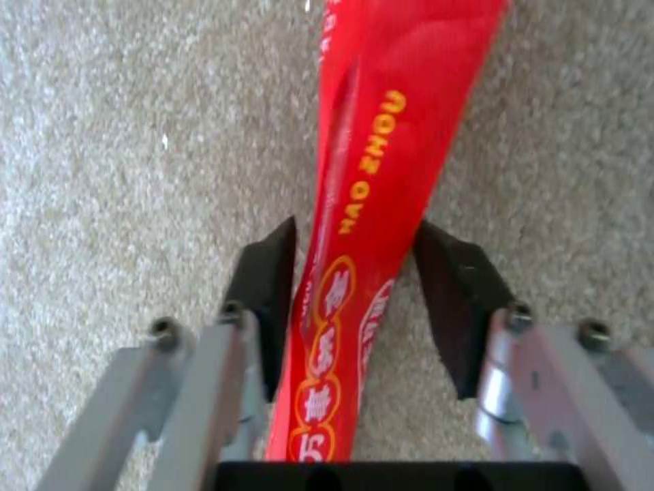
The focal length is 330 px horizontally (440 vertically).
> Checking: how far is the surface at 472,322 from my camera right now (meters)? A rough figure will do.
roughly 0.08 meters
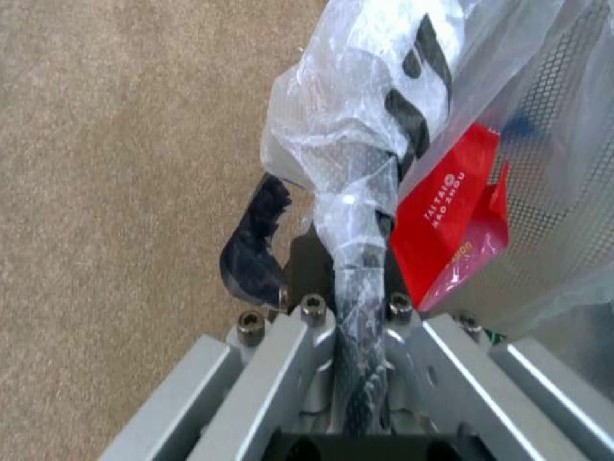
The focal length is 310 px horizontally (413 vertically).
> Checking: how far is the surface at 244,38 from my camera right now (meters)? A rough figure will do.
roughly 0.47 meters
